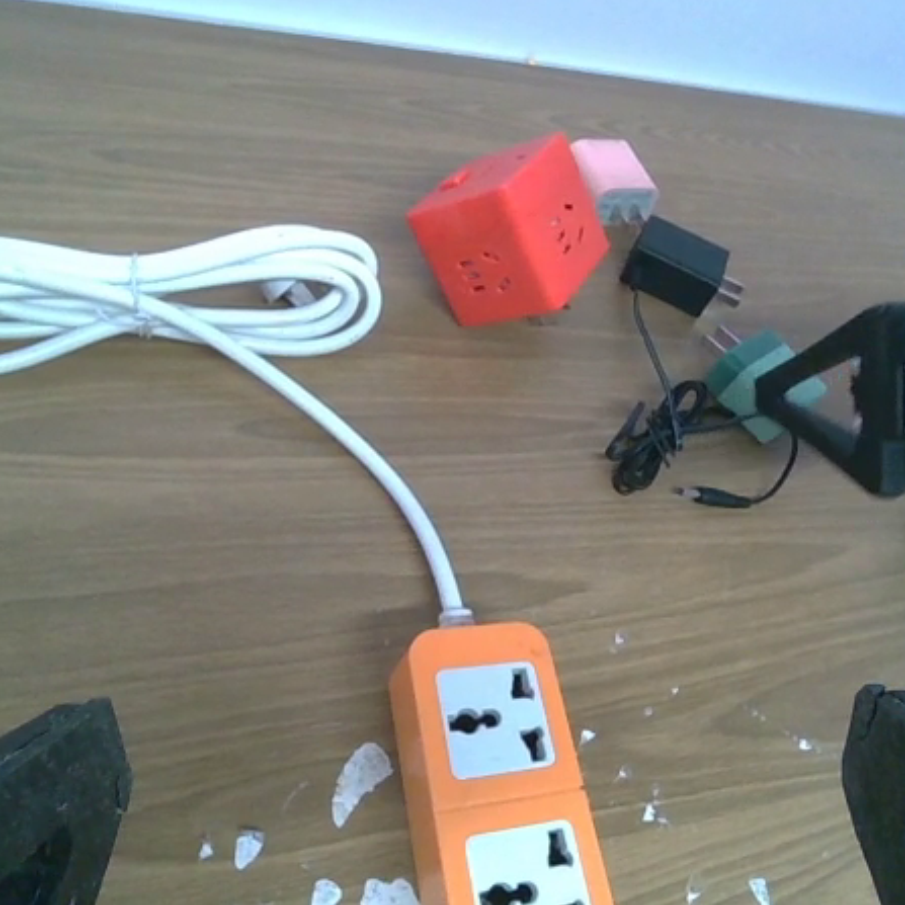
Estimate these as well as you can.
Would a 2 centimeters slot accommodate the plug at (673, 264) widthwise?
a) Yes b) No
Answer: b
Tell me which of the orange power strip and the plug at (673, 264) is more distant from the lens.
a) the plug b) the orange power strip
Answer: a
